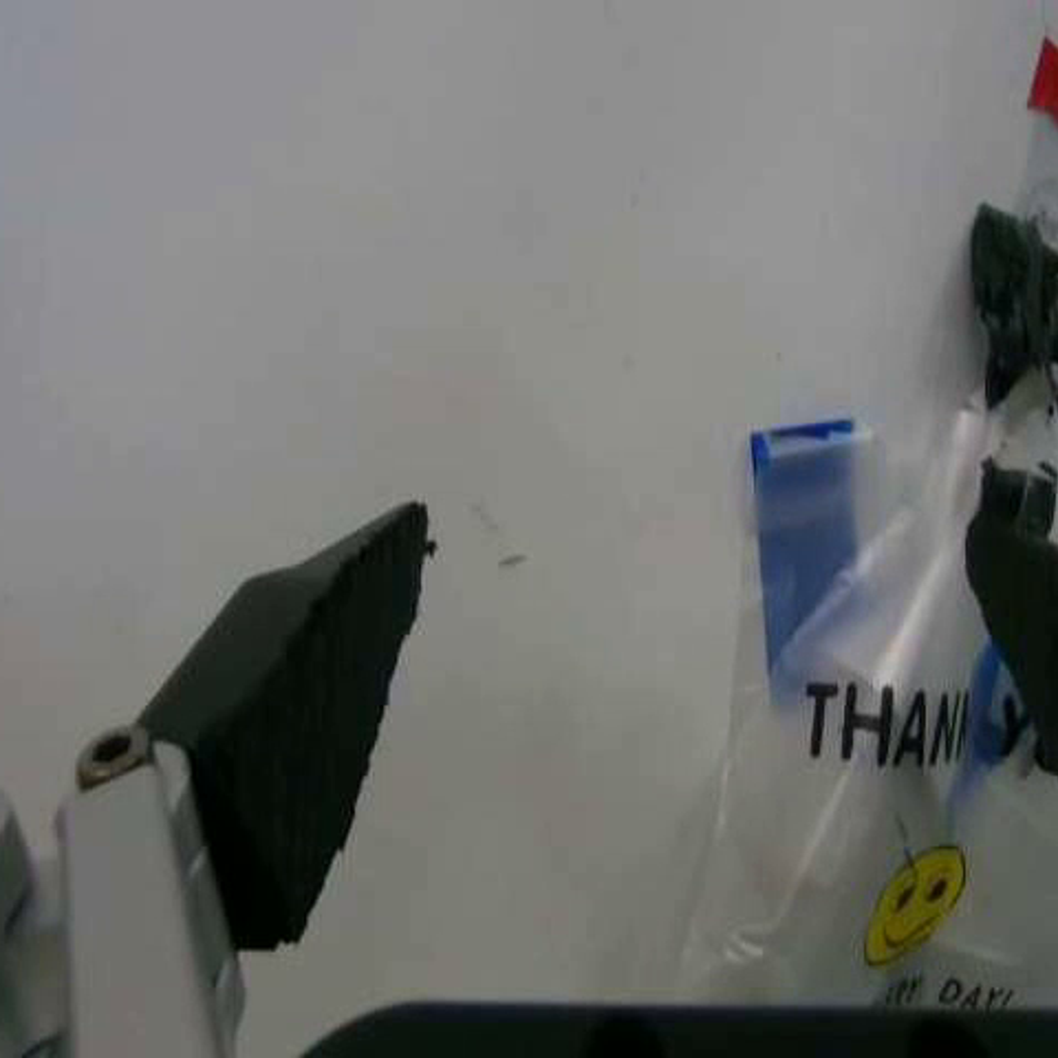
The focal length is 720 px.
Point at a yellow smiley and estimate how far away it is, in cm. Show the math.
Location: (920, 893)
Edge pixels: (868, 962), (956, 849)
Size in pixels = sqrt((956 - 868)^2 + (962 - 849)^2) = 143 px
Actual size ≈ 7.5 cm
Distance = focal length * actual size / size in pixels = 720 * 7.5 / 143 = 37.8 cm
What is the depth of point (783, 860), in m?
0.362
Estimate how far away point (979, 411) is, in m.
0.383
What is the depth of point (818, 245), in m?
0.352
